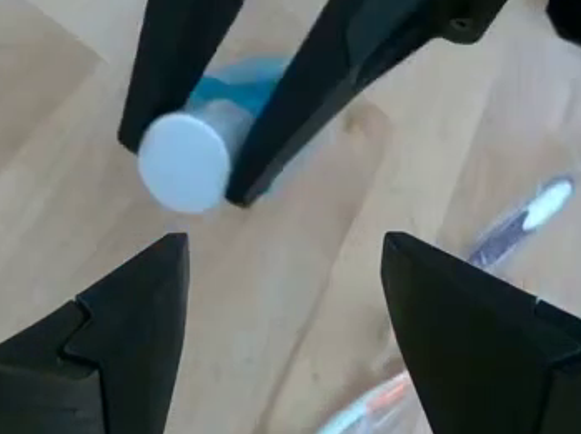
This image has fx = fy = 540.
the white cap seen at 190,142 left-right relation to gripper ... left
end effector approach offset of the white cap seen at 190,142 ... 1.0 centimetres
